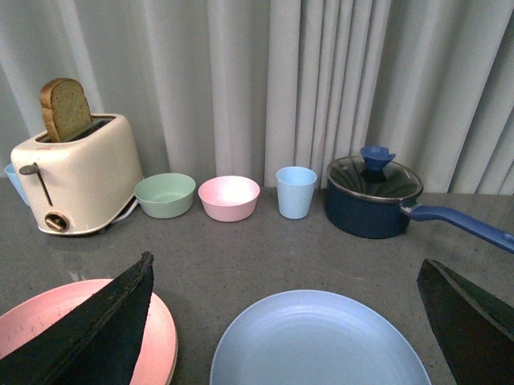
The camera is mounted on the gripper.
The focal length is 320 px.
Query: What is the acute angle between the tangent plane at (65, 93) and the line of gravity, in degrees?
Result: 2
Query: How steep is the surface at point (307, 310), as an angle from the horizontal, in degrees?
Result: 25
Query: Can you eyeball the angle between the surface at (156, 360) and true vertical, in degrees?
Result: 75
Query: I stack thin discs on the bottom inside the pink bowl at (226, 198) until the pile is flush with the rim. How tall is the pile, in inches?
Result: 1.6
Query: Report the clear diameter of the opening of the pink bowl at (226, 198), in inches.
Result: 4.4
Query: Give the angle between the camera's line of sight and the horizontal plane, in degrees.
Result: 30
